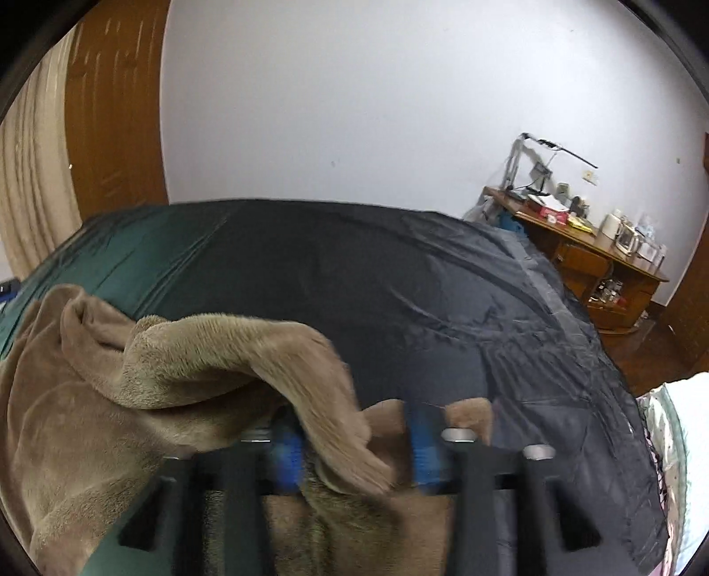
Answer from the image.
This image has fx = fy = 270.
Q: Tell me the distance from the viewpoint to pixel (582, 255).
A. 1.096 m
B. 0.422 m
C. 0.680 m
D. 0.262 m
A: A.
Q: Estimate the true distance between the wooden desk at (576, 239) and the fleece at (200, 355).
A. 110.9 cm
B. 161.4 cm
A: B.
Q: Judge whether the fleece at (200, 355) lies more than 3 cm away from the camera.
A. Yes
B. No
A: A.
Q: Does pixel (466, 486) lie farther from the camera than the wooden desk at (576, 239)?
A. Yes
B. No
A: B.
